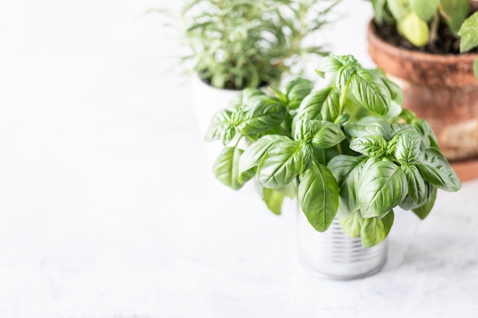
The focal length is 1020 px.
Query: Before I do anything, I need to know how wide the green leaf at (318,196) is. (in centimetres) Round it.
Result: 3 cm
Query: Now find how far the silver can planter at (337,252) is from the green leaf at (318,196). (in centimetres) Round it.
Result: 11 cm
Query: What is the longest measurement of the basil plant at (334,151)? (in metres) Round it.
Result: 0.21 m
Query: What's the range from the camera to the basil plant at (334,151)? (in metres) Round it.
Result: 0.86 m
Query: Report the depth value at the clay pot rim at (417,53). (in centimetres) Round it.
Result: 99 cm
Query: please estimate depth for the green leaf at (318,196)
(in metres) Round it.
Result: 0.81 m
